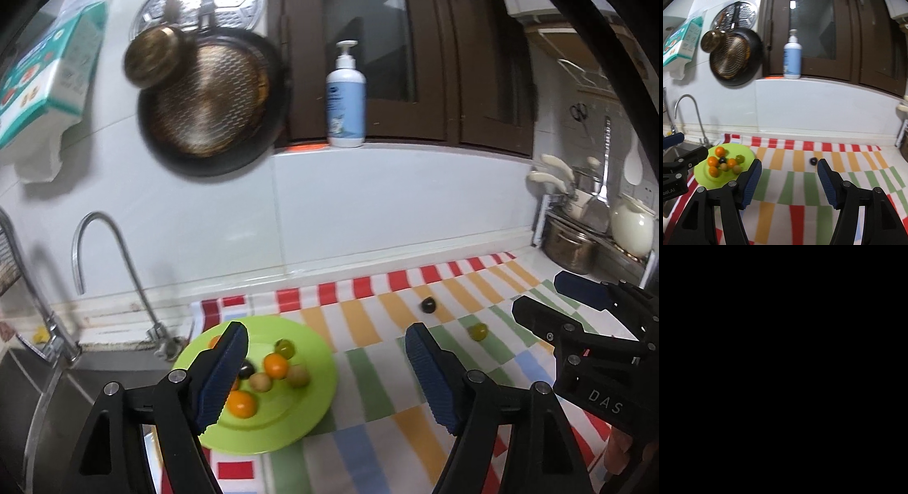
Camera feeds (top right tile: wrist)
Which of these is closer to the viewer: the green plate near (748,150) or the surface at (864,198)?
the surface at (864,198)
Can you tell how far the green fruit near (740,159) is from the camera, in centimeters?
~33.9cm
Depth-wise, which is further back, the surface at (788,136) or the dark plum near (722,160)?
the surface at (788,136)
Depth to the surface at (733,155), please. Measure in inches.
~14.9in
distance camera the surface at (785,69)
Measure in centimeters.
~37.6cm
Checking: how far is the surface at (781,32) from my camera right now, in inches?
~14.1in
